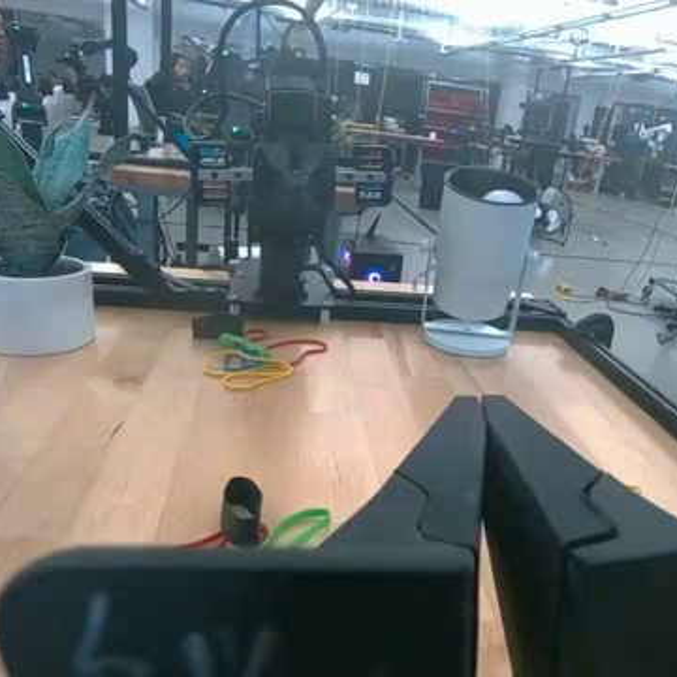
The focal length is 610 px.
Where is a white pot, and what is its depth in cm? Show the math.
Location: (34, 311)
Endpoints: (33, 280), (35, 355)
Apparent size = sqrt((35 - 33)^2 + (355 - 280)^2) = 75 px
Physical size: about 7.0 cm
Depth = focal length * physical size / apparent size = 610 * 7.0 / 75 = 56.9 cm
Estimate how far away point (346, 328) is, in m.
0.740
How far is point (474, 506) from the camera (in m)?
0.069
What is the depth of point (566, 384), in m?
0.661
